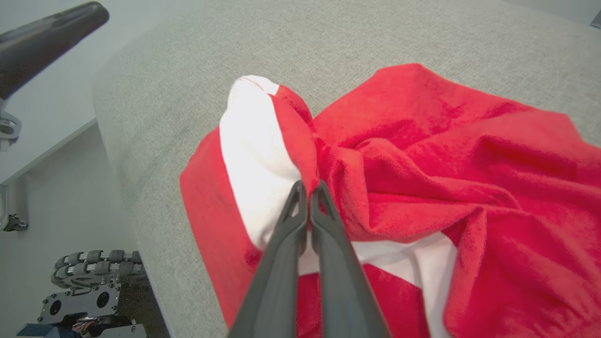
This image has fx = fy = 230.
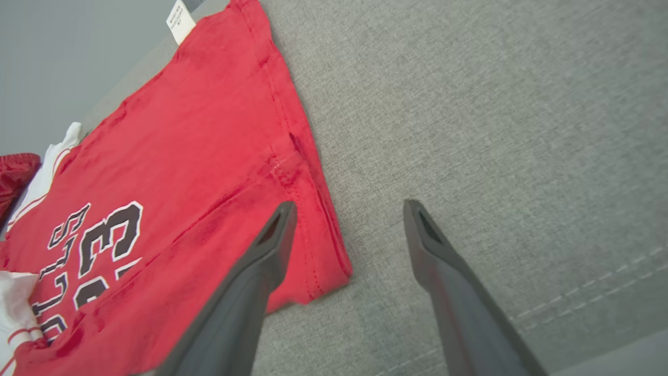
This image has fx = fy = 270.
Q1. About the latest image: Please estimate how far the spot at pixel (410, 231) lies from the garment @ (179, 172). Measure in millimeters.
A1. Somewhere around 169 millimetres.

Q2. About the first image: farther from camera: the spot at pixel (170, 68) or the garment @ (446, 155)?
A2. It would be the spot at pixel (170, 68).

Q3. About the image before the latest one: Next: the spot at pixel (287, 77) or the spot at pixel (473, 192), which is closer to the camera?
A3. The spot at pixel (473, 192) is closest.

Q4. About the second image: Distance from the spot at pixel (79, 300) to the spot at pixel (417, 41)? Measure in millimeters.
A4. Straight line: 294 millimetres.

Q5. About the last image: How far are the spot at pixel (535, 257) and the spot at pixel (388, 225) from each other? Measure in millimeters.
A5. approx 56 millimetres

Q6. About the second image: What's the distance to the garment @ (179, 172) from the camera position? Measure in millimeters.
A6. Around 191 millimetres.

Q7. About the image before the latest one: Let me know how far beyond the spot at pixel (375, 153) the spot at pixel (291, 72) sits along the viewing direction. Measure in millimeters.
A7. It's 130 millimetres deeper.

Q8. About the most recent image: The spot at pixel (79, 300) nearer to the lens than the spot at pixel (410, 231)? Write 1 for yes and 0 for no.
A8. 0

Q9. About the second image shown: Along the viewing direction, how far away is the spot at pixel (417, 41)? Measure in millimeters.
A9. 144 millimetres, roughly.

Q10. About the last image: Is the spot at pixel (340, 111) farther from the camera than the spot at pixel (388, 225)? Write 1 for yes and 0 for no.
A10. 1

